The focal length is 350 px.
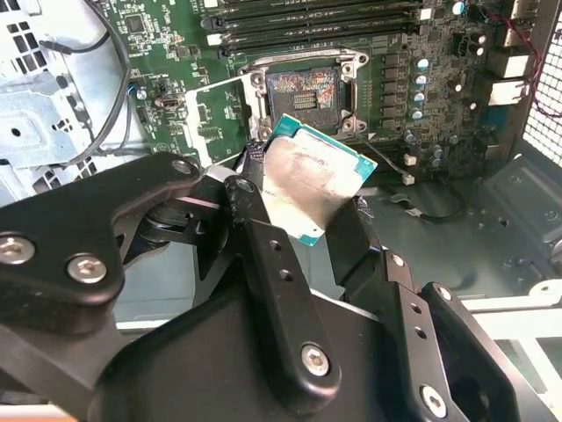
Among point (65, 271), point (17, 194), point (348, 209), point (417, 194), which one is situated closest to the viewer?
point (65, 271)

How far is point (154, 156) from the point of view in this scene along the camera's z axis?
10.1 centimetres

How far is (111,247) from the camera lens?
0.067 meters

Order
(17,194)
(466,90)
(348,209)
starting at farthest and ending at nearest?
(466,90)
(17,194)
(348,209)

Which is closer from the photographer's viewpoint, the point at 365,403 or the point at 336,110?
the point at 365,403

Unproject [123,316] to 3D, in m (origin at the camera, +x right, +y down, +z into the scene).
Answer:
(-0.106, 0.073, 0.236)

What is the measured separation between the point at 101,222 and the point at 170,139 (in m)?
0.258

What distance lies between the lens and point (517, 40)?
0.804 ft

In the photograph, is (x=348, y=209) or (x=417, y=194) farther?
(x=417, y=194)

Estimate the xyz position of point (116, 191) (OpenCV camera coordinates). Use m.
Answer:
(-0.038, -0.004, 0.081)

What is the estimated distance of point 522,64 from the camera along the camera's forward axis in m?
0.243

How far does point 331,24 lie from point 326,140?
0.162 metres

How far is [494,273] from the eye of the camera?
0.774ft

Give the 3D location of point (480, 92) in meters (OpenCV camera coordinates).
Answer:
(0.158, -0.091, 0.270)

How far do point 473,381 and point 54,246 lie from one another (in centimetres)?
10.2

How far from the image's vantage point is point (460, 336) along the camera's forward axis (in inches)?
3.80

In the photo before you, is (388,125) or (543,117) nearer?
(543,117)

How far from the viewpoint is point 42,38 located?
0.897 feet

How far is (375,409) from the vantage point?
0.218 ft

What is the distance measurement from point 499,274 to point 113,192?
24.8 centimetres

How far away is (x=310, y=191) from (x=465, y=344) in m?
0.078

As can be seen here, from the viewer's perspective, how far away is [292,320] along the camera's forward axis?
0.068 meters

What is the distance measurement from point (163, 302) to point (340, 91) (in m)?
0.212
